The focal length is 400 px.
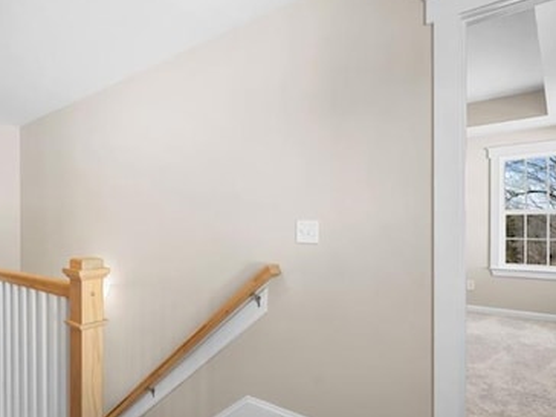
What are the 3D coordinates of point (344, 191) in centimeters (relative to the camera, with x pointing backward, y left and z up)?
(-205, -29, 8)

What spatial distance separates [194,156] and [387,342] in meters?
1.60

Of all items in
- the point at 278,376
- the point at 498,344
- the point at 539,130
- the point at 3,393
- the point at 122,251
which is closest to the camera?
the point at 3,393

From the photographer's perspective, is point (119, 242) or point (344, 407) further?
point (119, 242)

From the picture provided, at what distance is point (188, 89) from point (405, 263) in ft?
5.85

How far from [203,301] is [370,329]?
1.08 metres

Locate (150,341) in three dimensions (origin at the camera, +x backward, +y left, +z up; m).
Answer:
(-2.83, 0.96, -1.00)

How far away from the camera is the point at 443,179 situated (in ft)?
5.95

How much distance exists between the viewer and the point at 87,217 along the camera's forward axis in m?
3.46

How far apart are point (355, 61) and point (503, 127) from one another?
13.8 feet

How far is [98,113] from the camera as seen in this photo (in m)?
3.41

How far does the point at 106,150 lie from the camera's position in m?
3.32

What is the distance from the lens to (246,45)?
2447 mm

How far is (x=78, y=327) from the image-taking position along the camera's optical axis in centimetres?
127

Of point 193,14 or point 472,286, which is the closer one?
point 193,14

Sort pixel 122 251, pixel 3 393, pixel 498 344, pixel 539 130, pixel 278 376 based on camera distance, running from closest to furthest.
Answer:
pixel 3 393
pixel 278 376
pixel 122 251
pixel 498 344
pixel 539 130

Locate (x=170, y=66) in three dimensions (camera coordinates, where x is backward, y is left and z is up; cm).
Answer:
(-286, 79, 102)

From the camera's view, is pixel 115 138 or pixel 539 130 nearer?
pixel 115 138

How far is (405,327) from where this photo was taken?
73.7 inches

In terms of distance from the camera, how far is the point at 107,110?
3.33 metres

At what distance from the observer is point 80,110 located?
3589 millimetres

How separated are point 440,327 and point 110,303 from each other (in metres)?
2.49

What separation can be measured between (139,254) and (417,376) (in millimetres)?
2050
